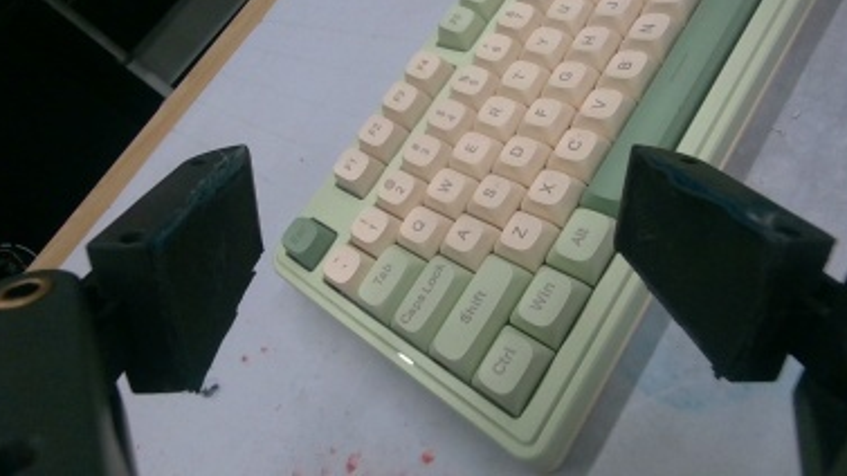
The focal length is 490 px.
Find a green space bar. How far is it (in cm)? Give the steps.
Pixel: (702, 46)
Edges: (659, 72), (702, 97)
Size in the image = sqrt((702 - 659)**2 + (97 - 72)**2) = 50 px
Actual size ~ 1.7 cm
Distance = focal length * actual size / size in the image = 490 * 1.7 / 50 = 16.7 cm
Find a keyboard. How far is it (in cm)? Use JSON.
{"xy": [603, 48], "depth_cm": 19.0}
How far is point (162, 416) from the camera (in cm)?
24.4
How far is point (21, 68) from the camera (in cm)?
132.5
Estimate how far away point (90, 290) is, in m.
0.071
